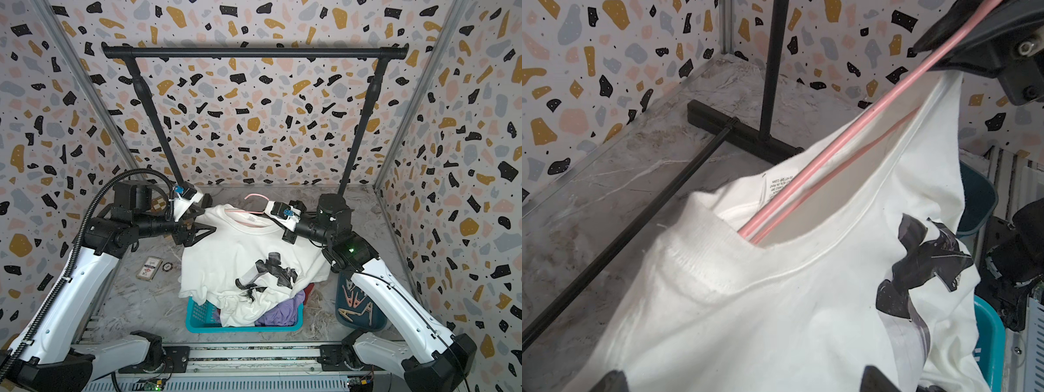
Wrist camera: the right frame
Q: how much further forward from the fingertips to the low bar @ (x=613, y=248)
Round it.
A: 34 cm
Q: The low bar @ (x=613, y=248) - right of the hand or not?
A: no
